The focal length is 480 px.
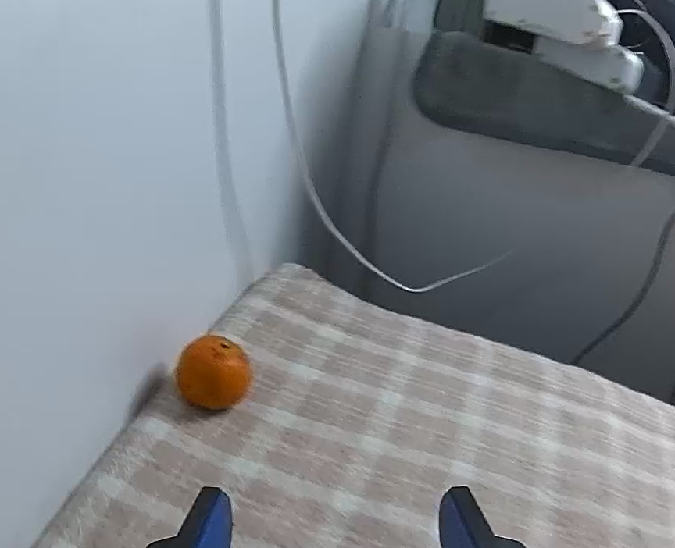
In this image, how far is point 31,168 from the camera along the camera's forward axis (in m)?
0.127

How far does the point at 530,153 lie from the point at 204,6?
1.021 feet

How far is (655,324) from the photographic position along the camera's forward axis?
407 mm

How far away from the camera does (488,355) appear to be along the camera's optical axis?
308 millimetres

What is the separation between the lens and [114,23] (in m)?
0.140

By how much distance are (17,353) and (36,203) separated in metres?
0.051

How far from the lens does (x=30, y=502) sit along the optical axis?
0.147m

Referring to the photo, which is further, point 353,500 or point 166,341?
point 166,341

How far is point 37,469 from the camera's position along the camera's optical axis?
152 millimetres

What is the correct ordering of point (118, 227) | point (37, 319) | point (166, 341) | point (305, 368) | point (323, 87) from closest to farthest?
1. point (37, 319)
2. point (118, 227)
3. point (166, 341)
4. point (305, 368)
5. point (323, 87)

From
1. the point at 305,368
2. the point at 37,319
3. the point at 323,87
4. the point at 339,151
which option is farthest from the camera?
the point at 339,151

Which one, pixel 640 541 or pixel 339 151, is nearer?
pixel 640 541

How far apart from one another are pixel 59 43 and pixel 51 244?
6.9 cm

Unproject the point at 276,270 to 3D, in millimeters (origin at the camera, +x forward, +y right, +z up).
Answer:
(348, -44, 3)

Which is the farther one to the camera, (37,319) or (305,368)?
(305,368)

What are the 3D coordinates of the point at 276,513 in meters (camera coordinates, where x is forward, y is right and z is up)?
(0.188, -0.027, -0.102)

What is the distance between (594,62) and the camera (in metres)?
0.341

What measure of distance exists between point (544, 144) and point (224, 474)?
1.192ft

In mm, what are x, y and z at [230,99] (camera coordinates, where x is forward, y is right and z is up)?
(236, -54, 93)

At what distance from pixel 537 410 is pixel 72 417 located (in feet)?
0.835

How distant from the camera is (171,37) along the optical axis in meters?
0.173

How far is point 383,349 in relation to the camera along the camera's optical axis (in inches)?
11.72

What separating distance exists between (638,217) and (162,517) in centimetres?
43.5
